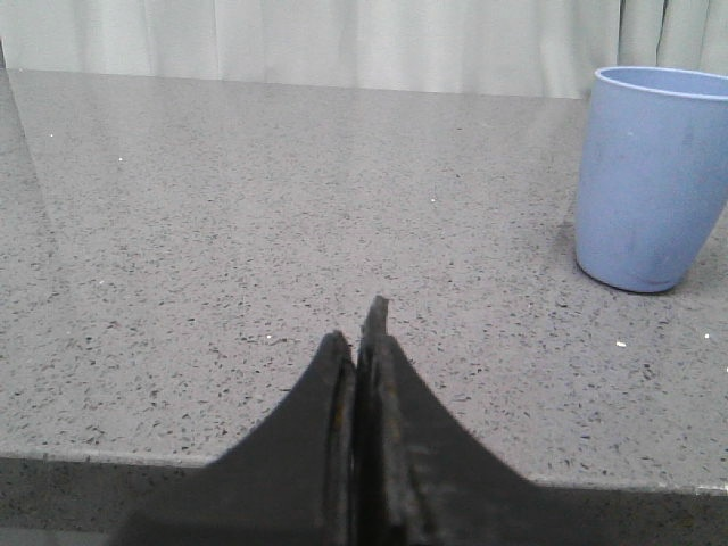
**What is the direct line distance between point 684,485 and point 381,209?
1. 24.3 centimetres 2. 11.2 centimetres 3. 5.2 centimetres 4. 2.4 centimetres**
1.

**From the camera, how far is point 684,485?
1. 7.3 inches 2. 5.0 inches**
1.

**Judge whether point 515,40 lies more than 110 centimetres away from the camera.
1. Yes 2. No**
2.

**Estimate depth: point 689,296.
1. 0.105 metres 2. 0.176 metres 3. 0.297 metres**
3.

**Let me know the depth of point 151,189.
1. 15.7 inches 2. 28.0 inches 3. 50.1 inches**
1.

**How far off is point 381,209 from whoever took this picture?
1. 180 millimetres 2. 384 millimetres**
2.

